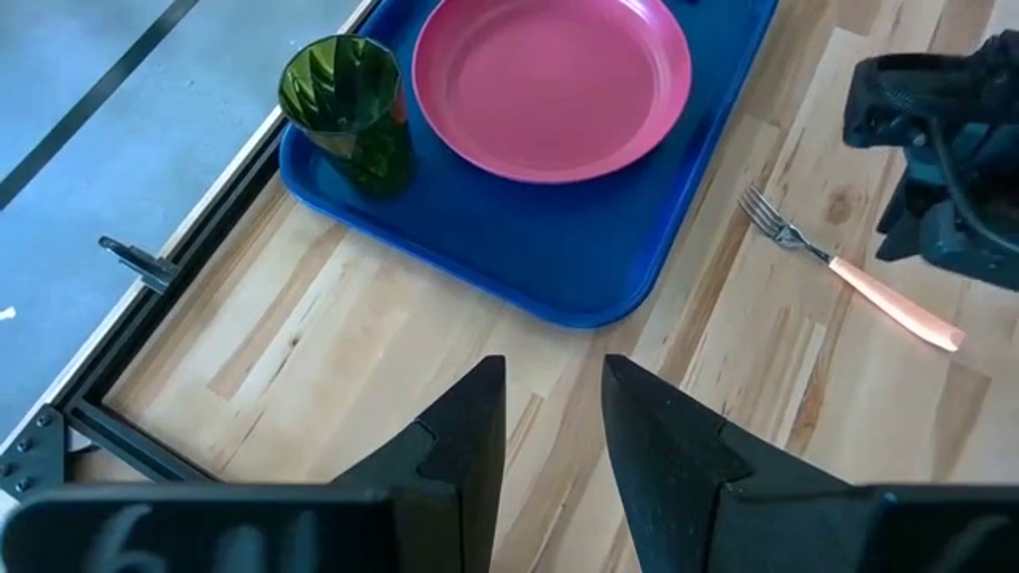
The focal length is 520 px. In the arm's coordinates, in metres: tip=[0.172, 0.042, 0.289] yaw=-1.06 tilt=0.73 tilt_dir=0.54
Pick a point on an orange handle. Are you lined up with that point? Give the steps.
Orange handle: pixel (925, 325)
Where the gripper would land if it went straight down: (540, 463)
Offset right in the picture ~ 0.317 m
Offset up in the picture ~ 0.104 m
Picture right, in the arm's axes = (cos(yaw), sin(yaw)) = (cos(-1.06), sin(-1.06)) = (0.489, -0.872)
Picture up, in the arm's axes = (-sin(yaw), cos(yaw)) = (0.872, 0.489)
Move = offset right * picture right + offset up * picture up = 0.317 * (0.489, -0.872) + 0.104 * (0.872, 0.489) = (0.246, -0.226) m
Goal = tip + move = (0.172, 0.042) + (0.246, -0.226) = (0.418, -0.184) m
Distance to move = sqrt(0.246**2 + (-0.226)**2) = 0.334 m
Lined up (within 0.02 m)? 0.334 >= 0.02, so no
